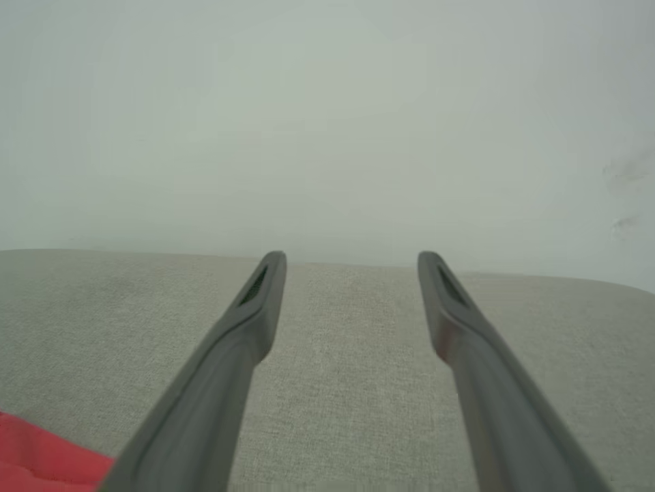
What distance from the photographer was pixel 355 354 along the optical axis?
30.8 cm

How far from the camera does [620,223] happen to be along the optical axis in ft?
1.75

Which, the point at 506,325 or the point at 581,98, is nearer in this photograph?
the point at 506,325

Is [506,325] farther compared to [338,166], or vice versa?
[338,166]

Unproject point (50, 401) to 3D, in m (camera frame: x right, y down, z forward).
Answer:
(-0.229, 0.128, 0.280)

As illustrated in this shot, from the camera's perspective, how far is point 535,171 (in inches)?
20.74

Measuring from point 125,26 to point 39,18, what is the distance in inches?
6.87

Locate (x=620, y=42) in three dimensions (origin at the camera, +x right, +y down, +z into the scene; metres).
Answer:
(0.414, -0.289, 0.428)

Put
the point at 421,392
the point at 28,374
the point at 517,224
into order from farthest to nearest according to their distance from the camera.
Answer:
1. the point at 517,224
2. the point at 28,374
3. the point at 421,392

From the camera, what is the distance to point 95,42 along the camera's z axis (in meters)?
0.58

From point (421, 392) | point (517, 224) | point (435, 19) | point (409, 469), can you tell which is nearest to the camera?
point (409, 469)

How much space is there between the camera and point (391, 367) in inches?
11.52

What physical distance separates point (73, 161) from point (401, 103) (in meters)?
0.67

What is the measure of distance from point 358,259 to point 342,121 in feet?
0.86

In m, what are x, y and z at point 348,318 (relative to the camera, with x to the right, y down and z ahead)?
(0.023, 0.078, 0.359)

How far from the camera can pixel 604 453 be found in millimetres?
215

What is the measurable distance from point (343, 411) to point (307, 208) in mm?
433

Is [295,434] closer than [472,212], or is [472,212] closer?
[295,434]

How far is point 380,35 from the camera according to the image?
491 mm

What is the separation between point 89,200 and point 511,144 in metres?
0.84

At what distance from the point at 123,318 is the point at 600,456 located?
44.8cm

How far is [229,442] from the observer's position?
0.07 meters

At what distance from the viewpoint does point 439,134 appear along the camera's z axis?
53.4 centimetres
